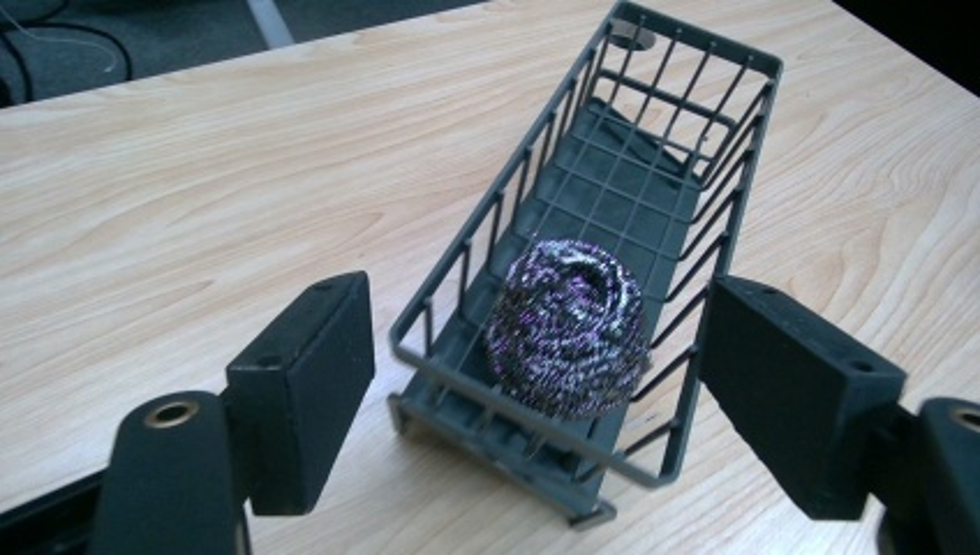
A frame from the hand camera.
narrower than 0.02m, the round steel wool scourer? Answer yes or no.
No

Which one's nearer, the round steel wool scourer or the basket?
round steel wool scourer

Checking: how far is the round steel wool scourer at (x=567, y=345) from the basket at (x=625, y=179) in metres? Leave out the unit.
0.154

